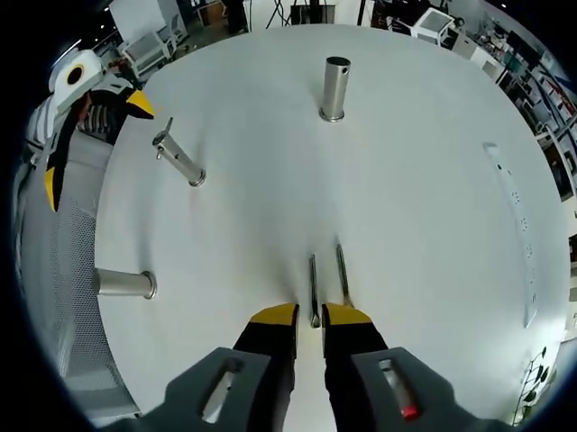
Looking through the camera, the surface at (435, 112) is about 176 mm away.
Taking depth into account, the surface at (435, 112) and the surface at (435, 106) are 19 mm apart.
The distance separating the surface at (280, 84) and the surface at (253, 93) is roughly 35 mm.
